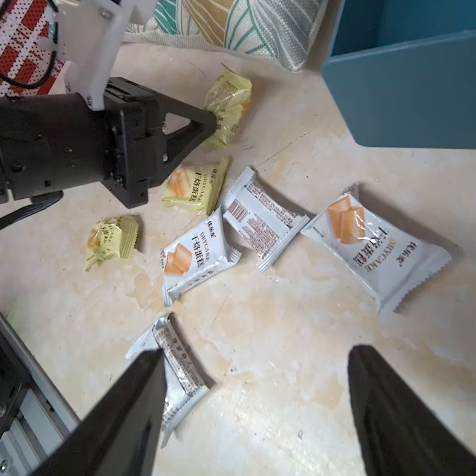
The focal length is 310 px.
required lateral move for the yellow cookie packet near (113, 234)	left
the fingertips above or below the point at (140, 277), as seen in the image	below
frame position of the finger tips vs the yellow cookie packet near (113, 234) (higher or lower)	lower
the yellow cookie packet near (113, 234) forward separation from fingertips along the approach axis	8.4 inches
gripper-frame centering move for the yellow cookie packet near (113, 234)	left 5.9 inches, down 3.6 inches
